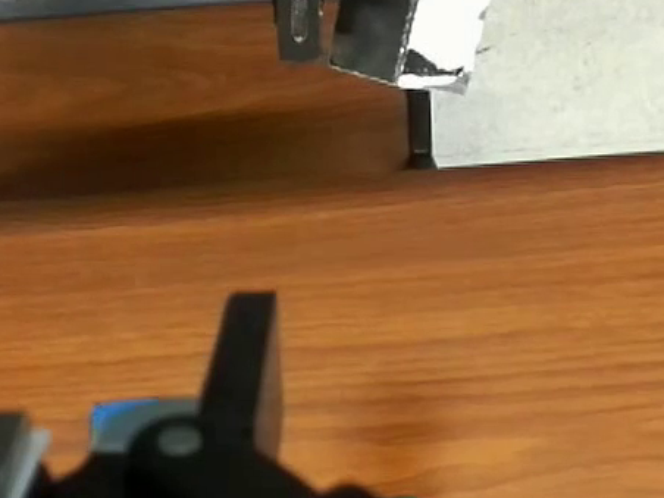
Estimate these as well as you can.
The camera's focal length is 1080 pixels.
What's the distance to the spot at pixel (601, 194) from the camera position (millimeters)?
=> 445 mm.
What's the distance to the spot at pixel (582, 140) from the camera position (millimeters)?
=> 1255 mm.
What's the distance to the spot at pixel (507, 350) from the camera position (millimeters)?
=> 474 mm.
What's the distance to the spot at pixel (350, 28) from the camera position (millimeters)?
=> 436 mm.
